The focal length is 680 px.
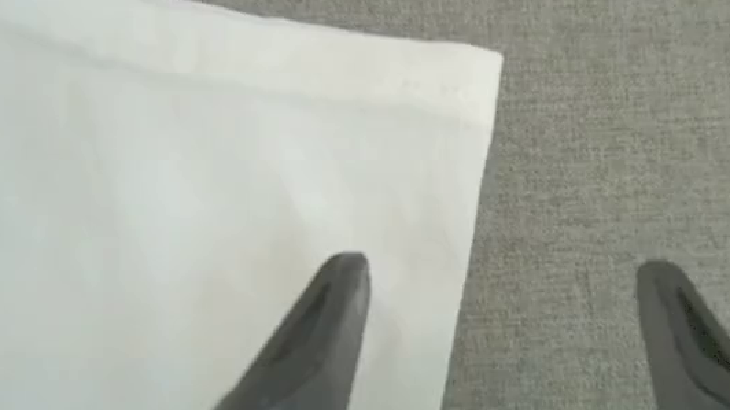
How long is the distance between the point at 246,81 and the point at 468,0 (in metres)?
0.051

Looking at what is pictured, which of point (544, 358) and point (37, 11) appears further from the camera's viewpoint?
point (37, 11)

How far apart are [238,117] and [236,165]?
10mm

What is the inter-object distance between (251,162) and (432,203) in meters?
0.039

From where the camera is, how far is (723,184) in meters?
0.135

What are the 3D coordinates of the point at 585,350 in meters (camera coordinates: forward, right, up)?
(0.133, 0.045, -0.030)

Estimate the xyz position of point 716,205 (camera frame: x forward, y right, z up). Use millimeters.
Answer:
(134, 75, 0)

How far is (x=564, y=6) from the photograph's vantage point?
145mm

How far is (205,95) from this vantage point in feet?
0.492

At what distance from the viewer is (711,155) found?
136 millimetres

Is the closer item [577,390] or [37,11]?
[577,390]

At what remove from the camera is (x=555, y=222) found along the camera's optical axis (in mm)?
138

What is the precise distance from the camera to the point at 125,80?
5.99 inches

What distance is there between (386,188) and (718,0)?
0.281 feet

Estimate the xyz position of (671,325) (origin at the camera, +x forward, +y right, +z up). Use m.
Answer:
(0.086, 0.042, -0.016)

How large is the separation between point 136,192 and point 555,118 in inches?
3.49

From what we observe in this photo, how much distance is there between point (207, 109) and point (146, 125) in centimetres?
1.3

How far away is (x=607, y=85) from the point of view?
141 mm

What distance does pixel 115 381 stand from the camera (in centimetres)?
14.2

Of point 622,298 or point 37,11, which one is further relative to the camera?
point 37,11

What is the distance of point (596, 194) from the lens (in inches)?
5.42
